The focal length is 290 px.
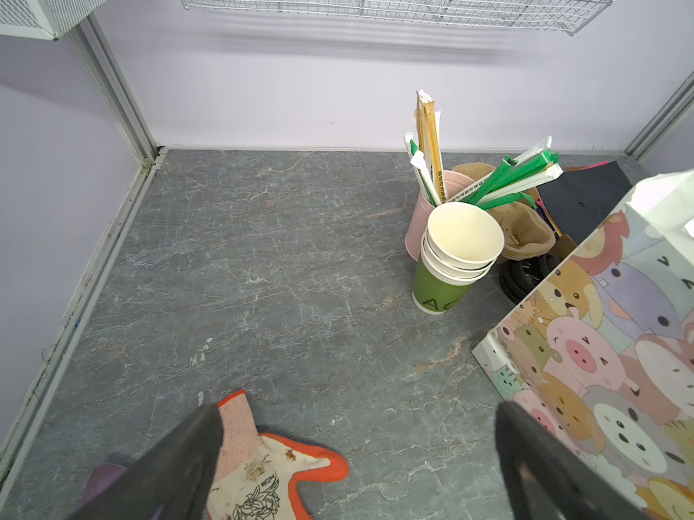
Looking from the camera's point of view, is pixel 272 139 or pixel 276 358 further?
pixel 272 139

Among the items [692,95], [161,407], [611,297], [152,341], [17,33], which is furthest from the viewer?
[692,95]

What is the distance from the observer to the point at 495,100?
25.13 inches

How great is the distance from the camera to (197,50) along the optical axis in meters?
0.524

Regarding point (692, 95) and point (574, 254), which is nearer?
point (574, 254)

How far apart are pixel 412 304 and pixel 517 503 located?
364mm

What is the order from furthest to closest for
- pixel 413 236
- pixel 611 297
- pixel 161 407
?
pixel 413 236 > pixel 161 407 > pixel 611 297

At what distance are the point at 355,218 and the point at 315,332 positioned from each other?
0.719ft

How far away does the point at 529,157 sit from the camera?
34.4cm

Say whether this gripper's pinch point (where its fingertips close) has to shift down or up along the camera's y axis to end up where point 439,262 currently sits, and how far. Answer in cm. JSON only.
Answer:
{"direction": "up", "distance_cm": 4.6}

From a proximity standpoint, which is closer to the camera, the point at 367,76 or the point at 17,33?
the point at 17,33

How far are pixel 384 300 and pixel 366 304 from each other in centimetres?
2.8

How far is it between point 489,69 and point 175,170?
0.662 metres

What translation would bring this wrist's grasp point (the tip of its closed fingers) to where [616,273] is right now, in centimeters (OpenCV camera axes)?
(18.9, -4.0, 10.8)

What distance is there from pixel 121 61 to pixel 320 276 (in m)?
0.516

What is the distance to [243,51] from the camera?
0.531m

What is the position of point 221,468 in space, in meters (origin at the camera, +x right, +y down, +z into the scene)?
(-0.127, 0.198, 0.301)

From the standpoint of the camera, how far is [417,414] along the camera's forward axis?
358 mm

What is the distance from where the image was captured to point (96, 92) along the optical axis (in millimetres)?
513

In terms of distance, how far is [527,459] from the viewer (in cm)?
7.8

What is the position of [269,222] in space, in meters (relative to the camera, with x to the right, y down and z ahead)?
(-0.137, -0.062, 0.521)

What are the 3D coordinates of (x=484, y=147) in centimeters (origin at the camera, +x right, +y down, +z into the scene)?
(34.5, -26.4, 72.6)

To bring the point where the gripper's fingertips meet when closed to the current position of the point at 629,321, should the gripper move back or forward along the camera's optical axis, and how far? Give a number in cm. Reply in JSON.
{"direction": "forward", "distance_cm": 10.9}

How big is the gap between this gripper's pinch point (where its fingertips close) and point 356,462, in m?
0.282

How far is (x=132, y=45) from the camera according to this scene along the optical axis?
0.512m

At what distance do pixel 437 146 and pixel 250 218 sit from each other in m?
0.331

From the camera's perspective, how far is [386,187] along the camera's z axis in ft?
1.946
